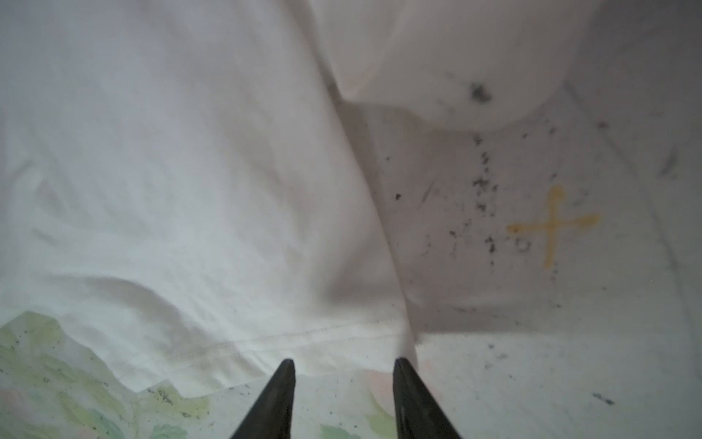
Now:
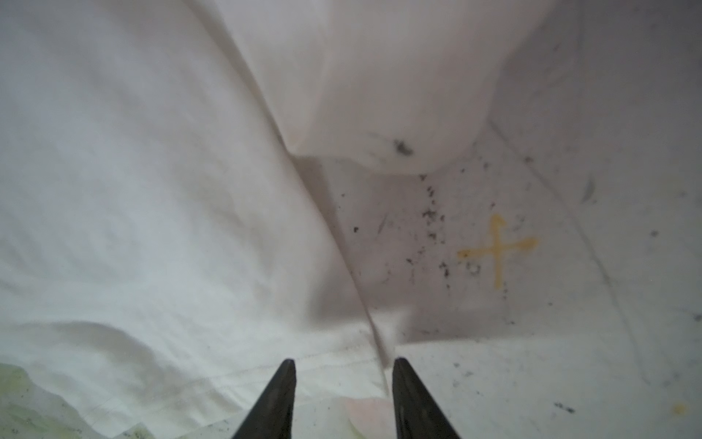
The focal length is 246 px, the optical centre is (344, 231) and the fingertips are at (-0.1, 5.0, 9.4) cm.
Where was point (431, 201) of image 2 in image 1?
[484, 168]
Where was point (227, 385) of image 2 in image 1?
[251, 350]
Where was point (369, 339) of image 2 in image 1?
[401, 314]
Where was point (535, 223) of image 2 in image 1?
[599, 198]
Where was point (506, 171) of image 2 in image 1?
[575, 138]
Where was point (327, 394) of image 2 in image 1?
[353, 366]
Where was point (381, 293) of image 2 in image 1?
[419, 267]
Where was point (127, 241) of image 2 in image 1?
[166, 194]
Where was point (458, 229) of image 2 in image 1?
[511, 202]
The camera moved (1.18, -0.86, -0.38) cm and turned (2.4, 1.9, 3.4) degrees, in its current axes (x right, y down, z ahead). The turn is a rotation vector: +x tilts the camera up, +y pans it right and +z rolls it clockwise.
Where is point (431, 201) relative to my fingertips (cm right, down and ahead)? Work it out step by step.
Match in image 1: (484, 168)
Lens distortion: small
With the camera's turn undone = (484, 168) rotated by (-2.4, -1.9, -3.4) degrees = (468, 172)
Shift in x = 468 − 431 = 37 px
Pixels from centre = 468 − 344 = 124 px
Depth = (focal length × move right − pixels from centre × move ahead) / shift = (246 × 1.18 − 124 × (-0.38)) / 37 = (290.28 − (-47.12)) / 37 = 337.4 / 37 = 9.1 cm
Right of the camera = (x − centre x) × depth / focal length = (431 − 344) × 9.1 / 246 = 3.2 cm
Down from the camera = (y − centre y) × depth / focal length = (201 − 231) × 9.1 / 246 = -1.1 cm
Offset = (right, down, depth) − fingertips = (3.2, -1.1, 9.1) − (-0.1, 5.0, 9.4) = (3.3, -6.1, -0.3) cm
Is that point where the fingertips would close? no
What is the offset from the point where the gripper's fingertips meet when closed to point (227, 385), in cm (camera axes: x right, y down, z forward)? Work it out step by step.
Match in image 1: (251, 350)
Lens distortion: small
With the camera's turn undone = (251, 350) rotated by (-2.4, -1.9, -3.4) degrees = (247, 370)
Shift in x = 247 − 227 = 20 px
Pixels from centre = 247 − 344 = -97 px
Depth = (focal length × move right − pixels from centre × move ahead) / shift = (246 × 1.18 − (-97) × (-0.38)) / 20 = (290.28 − 36.86) / 20 = 253.42 / 20 = 12.7 cm
Right of the camera ≈ -6.0 cm
Down from the camera ≈ 7.4 cm
Offset = (right, down, depth) − fingertips = (-6.0, 7.4, 12.7) − (-0.1, 5.0, 9.4) = (-5.9, 2.4, 3.3) cm
Is that point where the fingertips would close? no
